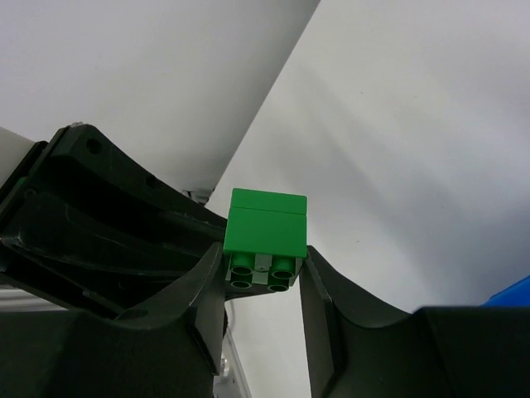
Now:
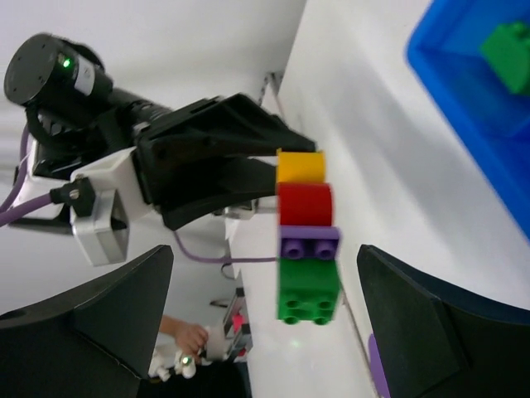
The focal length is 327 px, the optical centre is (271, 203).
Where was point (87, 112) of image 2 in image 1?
moved
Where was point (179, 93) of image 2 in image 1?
hidden
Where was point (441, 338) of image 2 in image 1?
on the gripper
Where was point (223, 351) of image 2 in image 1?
out of view
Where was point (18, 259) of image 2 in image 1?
out of view
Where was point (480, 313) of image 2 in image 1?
on the gripper
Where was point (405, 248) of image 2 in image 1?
out of view
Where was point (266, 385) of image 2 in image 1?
out of view
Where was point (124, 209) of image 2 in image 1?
moved
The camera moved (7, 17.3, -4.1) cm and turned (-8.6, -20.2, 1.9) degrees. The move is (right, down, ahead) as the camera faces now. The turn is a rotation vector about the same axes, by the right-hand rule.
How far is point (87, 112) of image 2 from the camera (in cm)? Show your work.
In image 1: it moved, so can't triangulate
Depth ≈ 25.3 cm
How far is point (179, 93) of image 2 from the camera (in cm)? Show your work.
In image 1: hidden, so can't triangulate
Depth ≈ 78.4 cm
